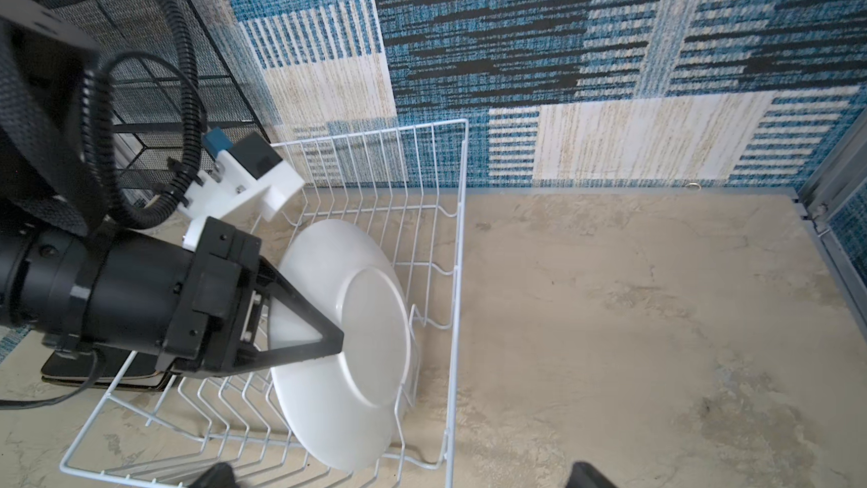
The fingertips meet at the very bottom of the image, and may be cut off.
the dish rack at <182, 440> left-right relation to gripper: left
the round white plate at <338, 392> distance along gripper axis: 0.135 m
sideways alignment to the round white plate at <338, 392>: left by 0.045 m
TCP to the dish rack at <182, 440> along tool axis: 0.230 m
